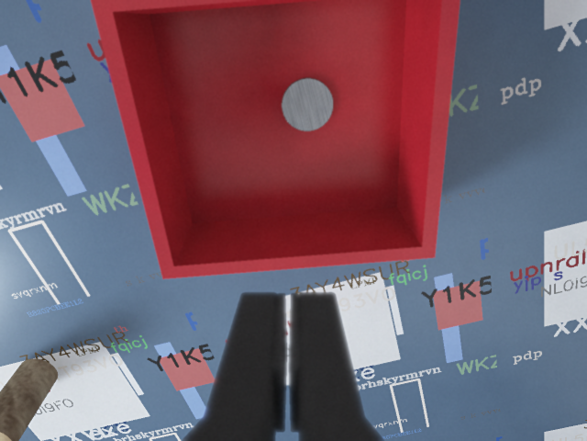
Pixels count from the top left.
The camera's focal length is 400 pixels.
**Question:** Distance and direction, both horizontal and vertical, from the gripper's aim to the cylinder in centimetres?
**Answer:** Left 14.7 cm, down 13.1 cm

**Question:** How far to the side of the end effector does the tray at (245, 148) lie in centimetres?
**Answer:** Left 2.2 cm

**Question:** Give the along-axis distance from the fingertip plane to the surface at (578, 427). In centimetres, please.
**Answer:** 11.8 cm

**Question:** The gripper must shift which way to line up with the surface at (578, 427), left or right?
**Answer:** Right

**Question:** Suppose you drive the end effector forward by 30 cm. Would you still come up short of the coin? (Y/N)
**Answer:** N

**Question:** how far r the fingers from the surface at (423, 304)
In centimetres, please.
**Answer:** 16.9 cm

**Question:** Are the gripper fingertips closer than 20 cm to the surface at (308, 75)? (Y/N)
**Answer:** Y

